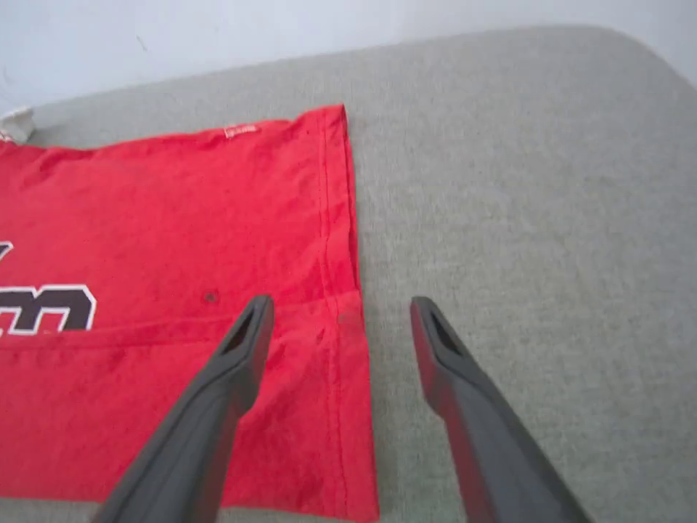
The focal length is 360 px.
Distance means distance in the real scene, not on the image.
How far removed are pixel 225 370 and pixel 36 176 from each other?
0.288 m

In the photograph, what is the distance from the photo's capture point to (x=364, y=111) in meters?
0.273

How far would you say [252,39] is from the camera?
18.44 inches

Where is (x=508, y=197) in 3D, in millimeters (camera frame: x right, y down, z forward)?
(93, -37, 209)

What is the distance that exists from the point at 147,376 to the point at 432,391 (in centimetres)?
14.3

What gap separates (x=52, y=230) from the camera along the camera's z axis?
8.99 inches

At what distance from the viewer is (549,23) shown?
45.4 cm

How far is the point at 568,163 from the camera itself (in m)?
0.223

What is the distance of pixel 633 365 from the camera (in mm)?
155

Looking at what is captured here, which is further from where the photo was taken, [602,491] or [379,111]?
[379,111]

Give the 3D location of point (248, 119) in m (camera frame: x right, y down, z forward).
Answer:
(-0.080, -0.114, 0.284)

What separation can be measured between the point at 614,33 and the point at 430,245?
0.319m

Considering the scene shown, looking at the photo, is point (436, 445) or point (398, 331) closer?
point (436, 445)

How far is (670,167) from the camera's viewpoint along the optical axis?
21.7 centimetres

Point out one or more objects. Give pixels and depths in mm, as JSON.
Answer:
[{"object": "cushion", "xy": [569, 218], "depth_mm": 198}]

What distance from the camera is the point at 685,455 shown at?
13.7 cm

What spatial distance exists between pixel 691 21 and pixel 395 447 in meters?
0.655
